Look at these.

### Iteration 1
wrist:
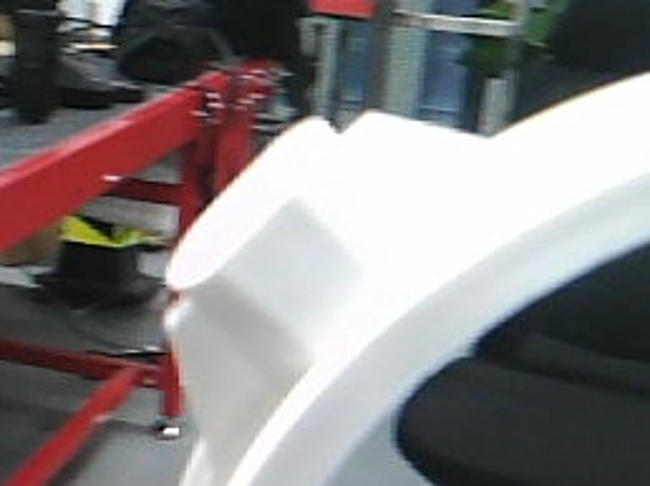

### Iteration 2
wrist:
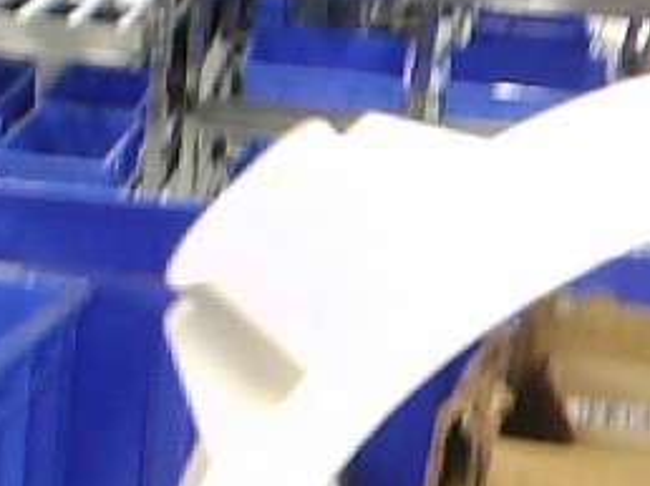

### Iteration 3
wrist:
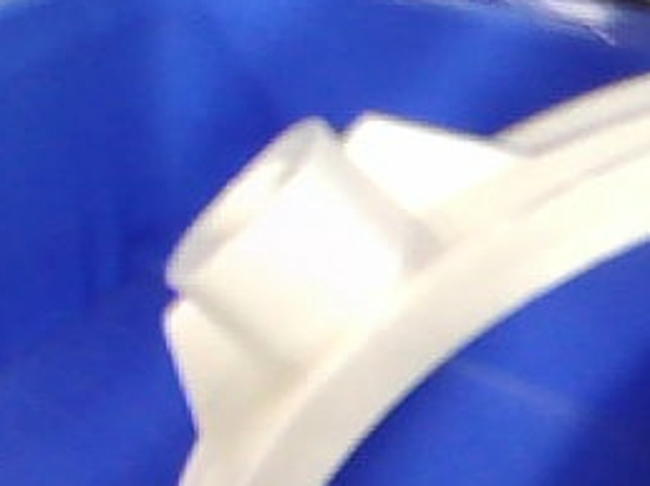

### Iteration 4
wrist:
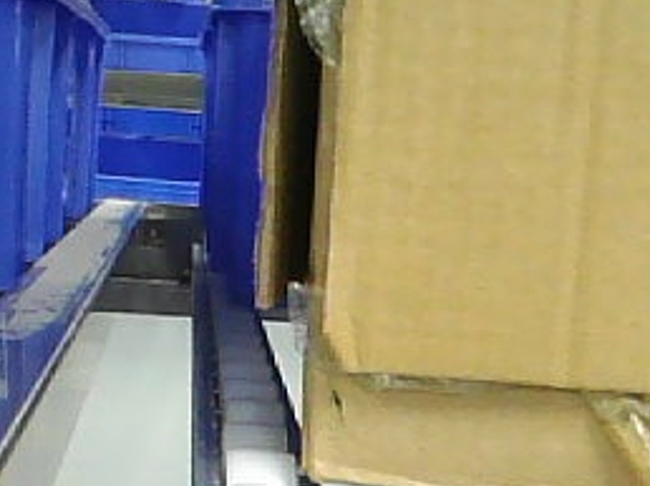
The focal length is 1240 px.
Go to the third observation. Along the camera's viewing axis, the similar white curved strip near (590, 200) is 125 mm out.
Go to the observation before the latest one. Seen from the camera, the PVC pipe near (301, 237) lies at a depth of 118 mm.
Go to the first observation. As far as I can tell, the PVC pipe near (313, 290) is 97 mm from the camera.
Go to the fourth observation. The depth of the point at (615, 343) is 349 mm.
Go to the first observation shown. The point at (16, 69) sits 1993 mm from the camera.
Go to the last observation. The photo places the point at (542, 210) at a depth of 347 mm.
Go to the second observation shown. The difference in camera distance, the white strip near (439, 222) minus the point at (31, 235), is -1068 mm.
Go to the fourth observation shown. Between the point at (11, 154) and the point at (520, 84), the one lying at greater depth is the point at (11, 154).
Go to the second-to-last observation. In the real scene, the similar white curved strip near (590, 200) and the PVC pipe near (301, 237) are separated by 28 mm, point to point.
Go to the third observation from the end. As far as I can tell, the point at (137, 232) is 1185 mm from the camera.
